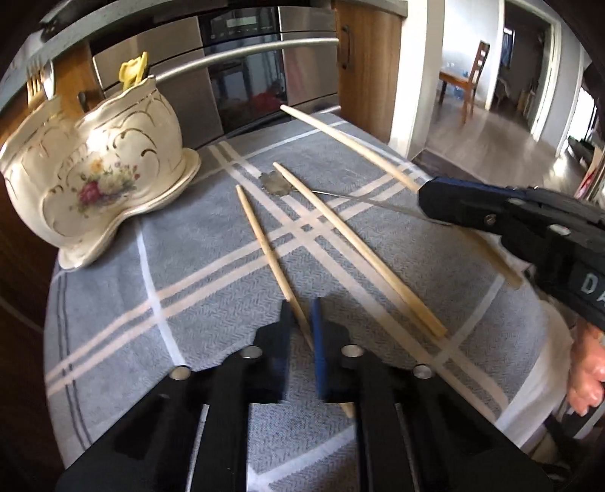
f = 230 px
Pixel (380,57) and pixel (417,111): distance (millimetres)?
325mm

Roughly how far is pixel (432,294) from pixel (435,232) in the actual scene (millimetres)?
53mm

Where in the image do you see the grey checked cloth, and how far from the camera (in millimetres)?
(212,302), 134mm

